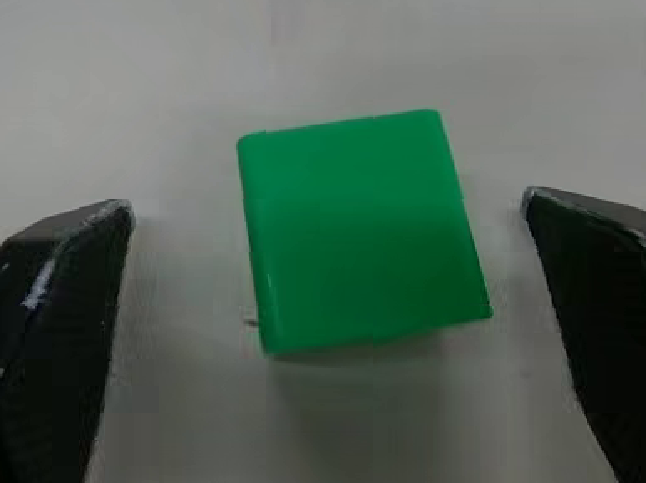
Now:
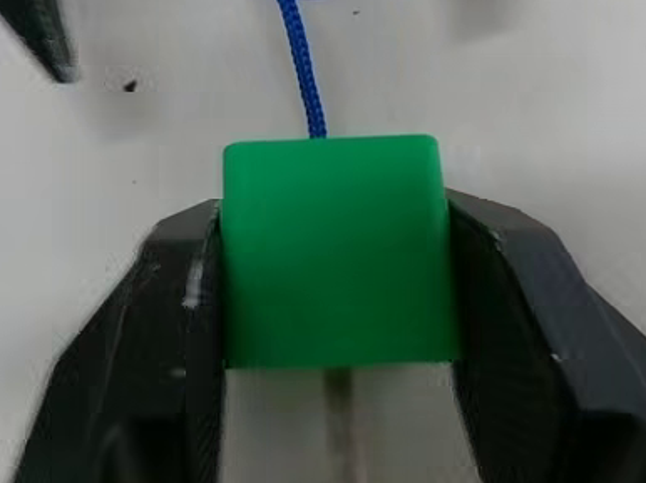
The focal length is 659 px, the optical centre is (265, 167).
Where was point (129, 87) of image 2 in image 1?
out of view
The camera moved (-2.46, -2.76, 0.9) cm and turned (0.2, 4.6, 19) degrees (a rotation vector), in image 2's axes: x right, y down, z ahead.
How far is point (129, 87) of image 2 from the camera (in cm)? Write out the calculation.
In image 1: out of view, so can't triangulate
Estimated depth ≈ 11.6 cm
